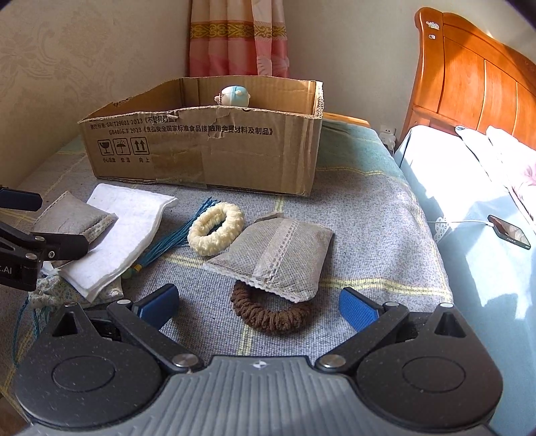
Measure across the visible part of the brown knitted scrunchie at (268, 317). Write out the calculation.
Actual size ~ 4.5 cm
Opposite edges: (230, 300), (307, 323)
Size in the image = sqrt((307 - 230)**2 + (323 - 300)**2) = 80 px
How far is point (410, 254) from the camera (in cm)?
17.5
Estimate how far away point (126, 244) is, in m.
0.154
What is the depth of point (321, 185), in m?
0.241
